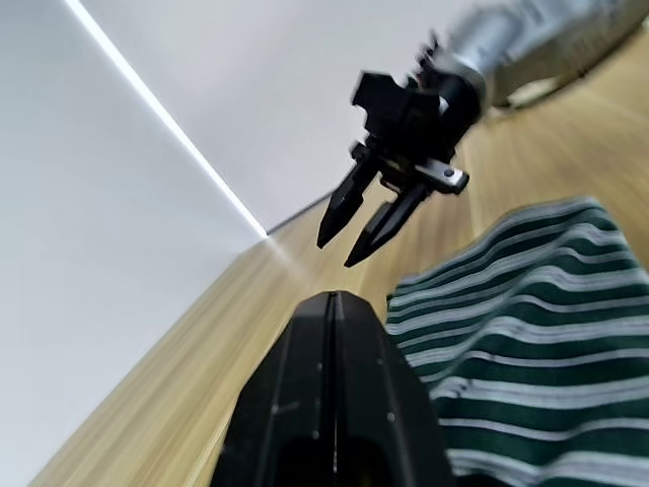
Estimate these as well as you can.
Looking at the spot at <141, 379> and the spot at <98, 24>, what sits nearer the lens is the spot at <141, 379>.
The wall at <121, 255> has a depth from the camera of 66.7 cm.
From the look of it, the spot at <511, 418> is 15.4 cm from the camera.
Measured point to point, the spot at <125, 193> and the wall at <121, 255> are 15.2 cm apart.
The estimated depth of the spot at <589, 276> from the camera is 18.5 cm.
From the viewpoint of this photo, the spot at <125, 193> is 71.0 cm away.
The spot at <564, 196> and the spot at <141, 379> are 66.8 cm apart.
The camera's distance to the spot at <185, 293> comes out to 74.3 cm.
